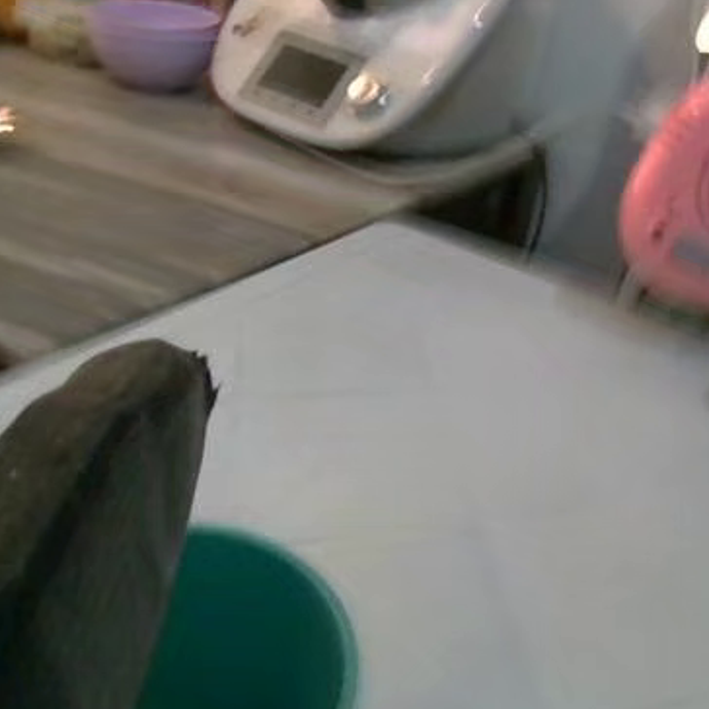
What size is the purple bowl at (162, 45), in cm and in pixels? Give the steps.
True span ≈ 12.7 cm
Edges: (92, 41), (213, 49)
Apparent span = √((213 − 92)² + (49 − 41)²) = 121 px
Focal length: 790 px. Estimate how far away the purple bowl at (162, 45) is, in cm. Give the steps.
Depth = focal length × true span / apparent span = 790 × 12.7 / 121 = 82.9 cm
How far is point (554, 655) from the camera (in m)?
0.301
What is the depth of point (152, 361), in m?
0.088
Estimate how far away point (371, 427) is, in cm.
40.8
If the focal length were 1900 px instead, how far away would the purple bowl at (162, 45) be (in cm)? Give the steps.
Depth = focal length × true span / apparent span = 1900 × 12.7 / 121 = 199.4 cm
